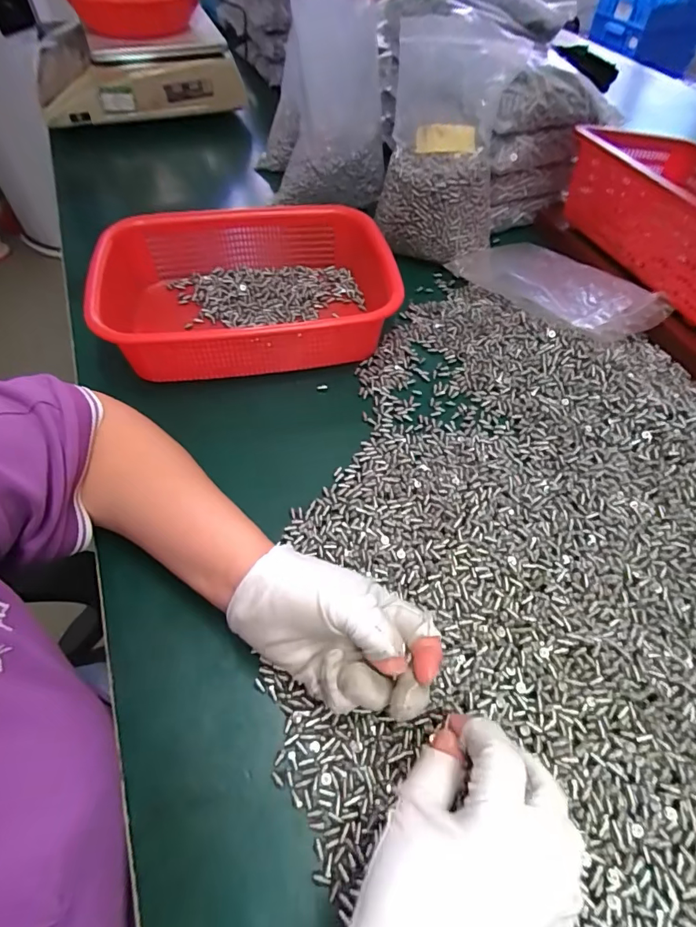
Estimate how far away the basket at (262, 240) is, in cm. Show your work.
Edge pixels: (82, 303), (403, 282)
Actual size ~ 33.7 cm
Size in pixels = sqrt((403 - 82)**2 + (303 - 282)**2) = 322 px
Focal length ~ 460 px
Depth = focal length * actual size / size in pixels = 460 * 33.7 / 322 = 48.1 cm
